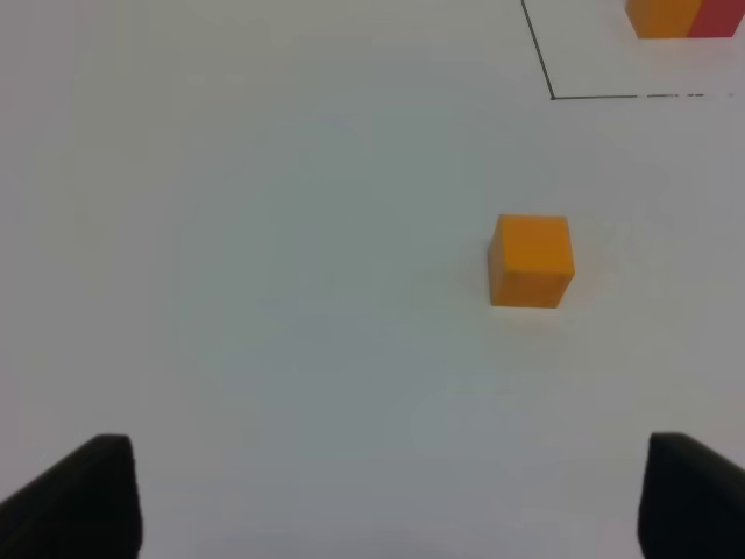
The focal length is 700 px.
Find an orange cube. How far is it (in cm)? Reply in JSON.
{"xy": [531, 262], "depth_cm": 36.6}
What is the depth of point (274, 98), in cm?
49.2
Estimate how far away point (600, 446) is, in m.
0.35
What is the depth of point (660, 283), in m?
0.41
